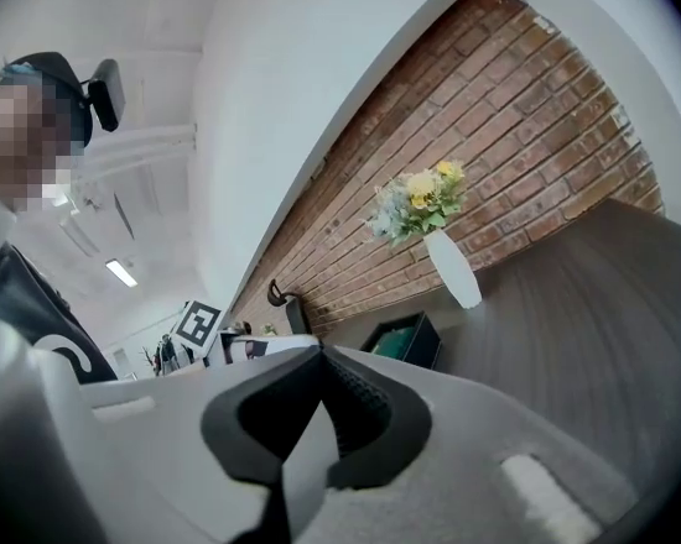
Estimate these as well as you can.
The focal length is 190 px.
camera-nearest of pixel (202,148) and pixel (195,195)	Pixel (202,148)
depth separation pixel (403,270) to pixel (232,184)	320 millimeters
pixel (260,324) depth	2251 millimeters
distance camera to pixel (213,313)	201 millimeters
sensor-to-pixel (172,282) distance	3055 millimeters
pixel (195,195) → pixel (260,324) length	1809 millimeters
